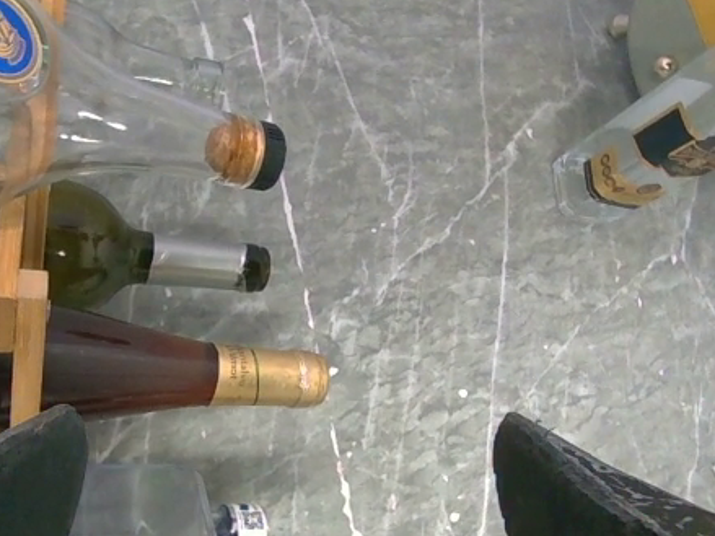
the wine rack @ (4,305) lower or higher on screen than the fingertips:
Higher
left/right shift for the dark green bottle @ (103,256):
Left 10.6 cm
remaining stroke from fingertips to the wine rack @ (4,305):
5.5 cm
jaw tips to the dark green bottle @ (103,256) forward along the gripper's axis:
18.2 cm
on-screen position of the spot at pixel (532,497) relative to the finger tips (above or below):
Below
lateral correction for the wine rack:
Left
